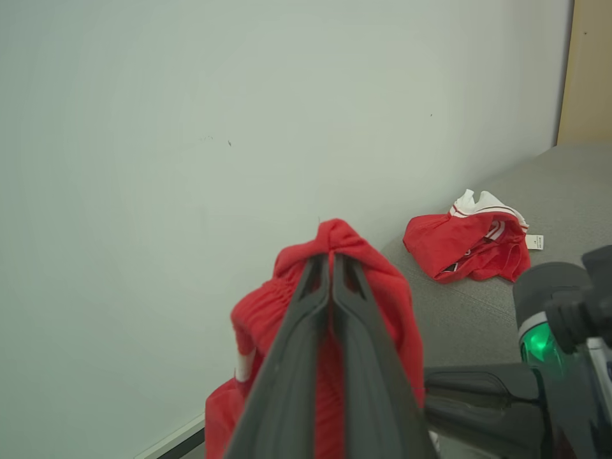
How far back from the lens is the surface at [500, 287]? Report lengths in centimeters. 45.7
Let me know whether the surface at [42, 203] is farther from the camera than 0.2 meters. Yes
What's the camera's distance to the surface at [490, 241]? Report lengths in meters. 0.502
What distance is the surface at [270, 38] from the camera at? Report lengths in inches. 21.2
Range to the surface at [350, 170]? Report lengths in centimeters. 70.4
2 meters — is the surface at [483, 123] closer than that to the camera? Yes
